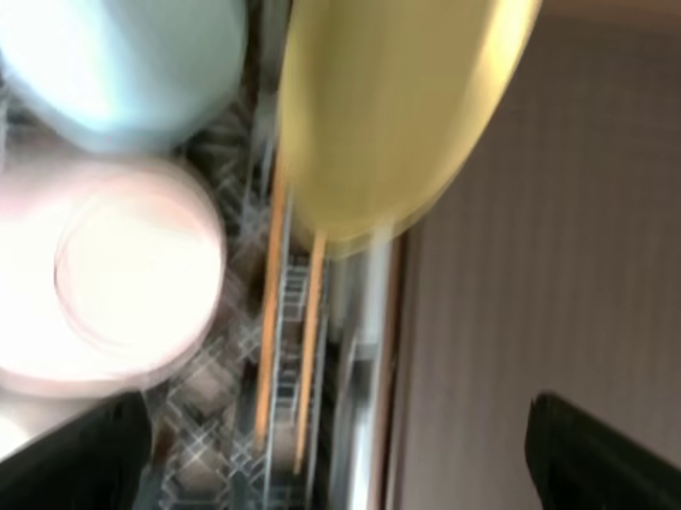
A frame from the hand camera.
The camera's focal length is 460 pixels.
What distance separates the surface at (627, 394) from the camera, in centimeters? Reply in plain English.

Depth: 34.6 centimetres.

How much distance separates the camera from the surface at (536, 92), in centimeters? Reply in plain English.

32.6 centimetres or so.

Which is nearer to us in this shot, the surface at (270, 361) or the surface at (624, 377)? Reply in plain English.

The surface at (270, 361), it seems.

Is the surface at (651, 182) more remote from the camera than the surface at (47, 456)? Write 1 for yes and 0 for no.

1

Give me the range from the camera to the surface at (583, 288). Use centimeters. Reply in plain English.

Depth: 33.7 centimetres.

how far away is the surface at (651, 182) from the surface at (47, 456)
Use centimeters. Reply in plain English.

I get 39.9 centimetres.

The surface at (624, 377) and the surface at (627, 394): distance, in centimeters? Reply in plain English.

Somewhere around 1.3 centimetres.

